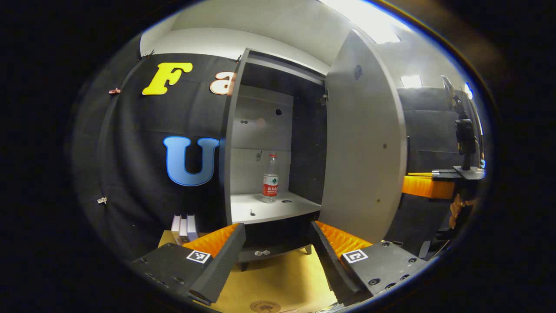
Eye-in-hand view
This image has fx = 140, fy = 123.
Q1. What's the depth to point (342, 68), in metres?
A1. 0.393 metres

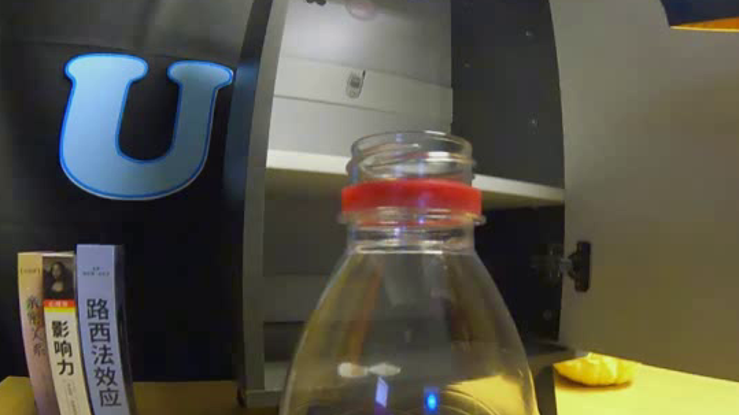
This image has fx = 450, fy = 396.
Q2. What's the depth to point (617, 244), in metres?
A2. 0.404 metres

